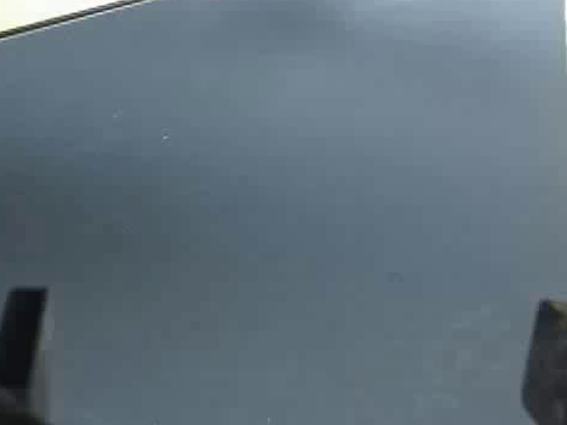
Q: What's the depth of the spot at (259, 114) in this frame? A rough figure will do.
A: 18 in
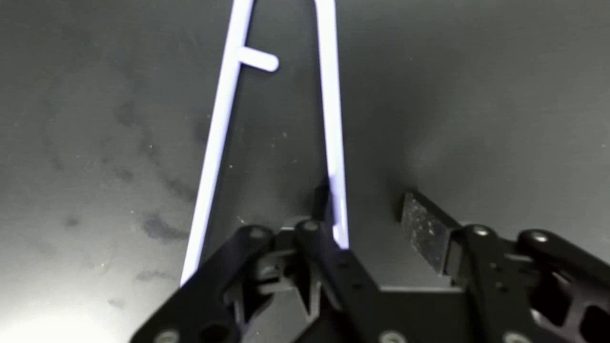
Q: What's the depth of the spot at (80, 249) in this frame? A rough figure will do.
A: 7 in
